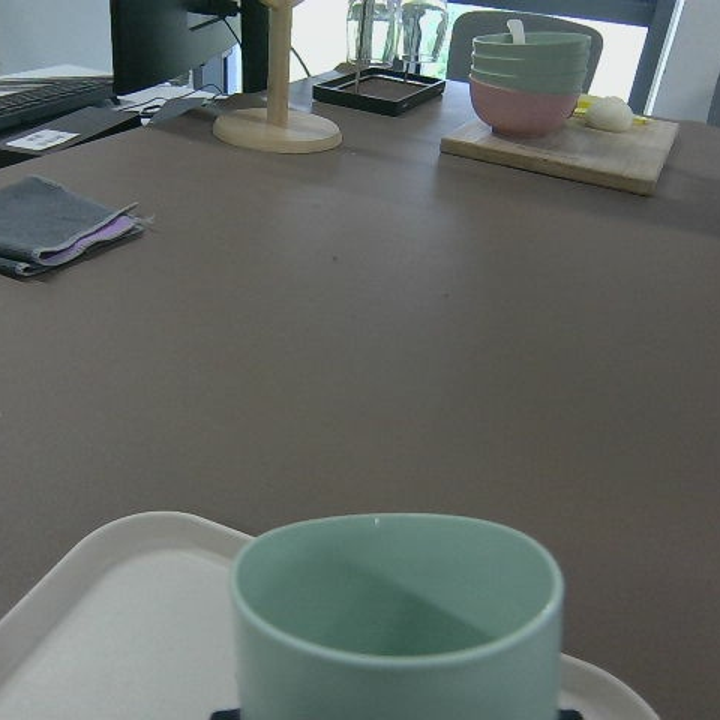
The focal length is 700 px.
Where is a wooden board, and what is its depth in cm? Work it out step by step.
Position in the image: (623, 161)
Edge pixels: (442, 150), (666, 158)
Apparent size = √((666 − 442)² + (158 − 150)²) = 224 px
Actual size ≈ 26.0 cm
Distance from the camera = focal length × actual size ÷ apparent size = 700 × 26.0 ÷ 224 = 81.2 cm
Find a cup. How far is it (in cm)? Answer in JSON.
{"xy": [372, 615], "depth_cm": 16.7}
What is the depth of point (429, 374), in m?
0.41
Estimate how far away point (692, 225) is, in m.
0.66
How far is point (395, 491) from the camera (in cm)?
32.2
